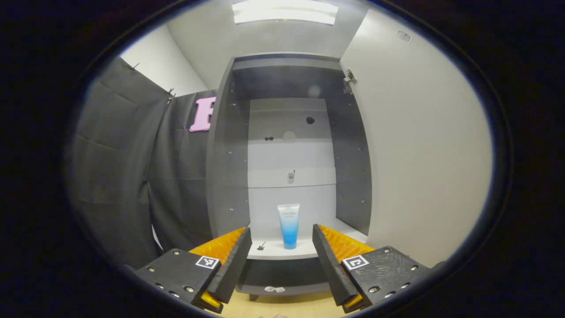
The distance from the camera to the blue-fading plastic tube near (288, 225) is 0.31 m.
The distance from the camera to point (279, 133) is 0.61 m.
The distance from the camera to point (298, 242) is 0.33 m.
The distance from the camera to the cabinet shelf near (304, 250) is 0.28 m.
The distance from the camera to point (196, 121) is 0.89 m.
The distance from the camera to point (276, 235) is 0.40 m.
